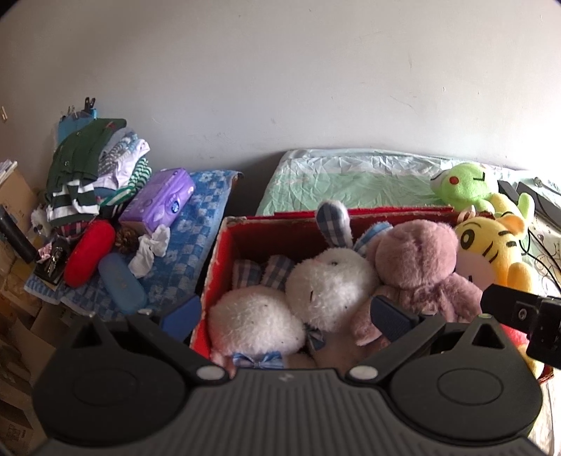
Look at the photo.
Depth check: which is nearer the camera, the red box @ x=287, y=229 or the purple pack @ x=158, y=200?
the red box
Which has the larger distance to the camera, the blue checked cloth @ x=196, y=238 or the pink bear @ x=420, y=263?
the blue checked cloth
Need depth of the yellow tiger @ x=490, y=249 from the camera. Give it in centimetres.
about 16.9 centimetres
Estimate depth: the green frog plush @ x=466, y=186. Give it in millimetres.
about 341 millimetres
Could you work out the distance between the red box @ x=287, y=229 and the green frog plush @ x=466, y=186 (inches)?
about 12.0 inches
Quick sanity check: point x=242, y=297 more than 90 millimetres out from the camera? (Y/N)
Y
